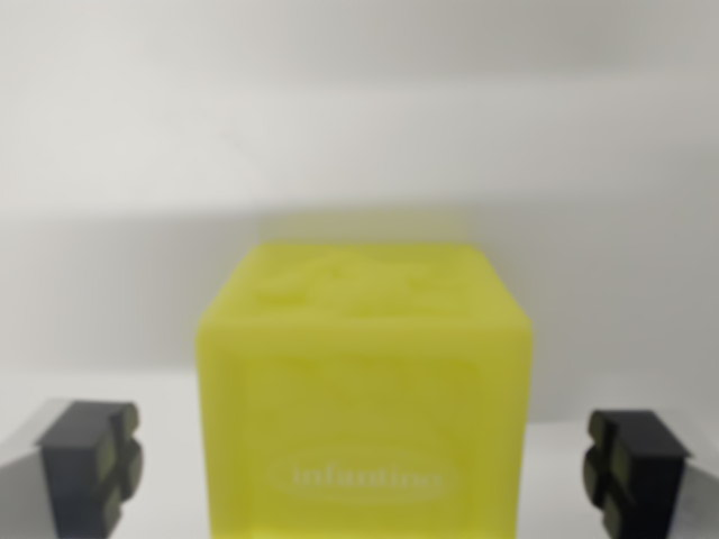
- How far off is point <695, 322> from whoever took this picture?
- Looks like 14.8 cm.
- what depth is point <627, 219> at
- Estimated at 14.1 cm.
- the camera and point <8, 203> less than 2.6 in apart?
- no
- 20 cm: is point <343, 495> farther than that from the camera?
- no
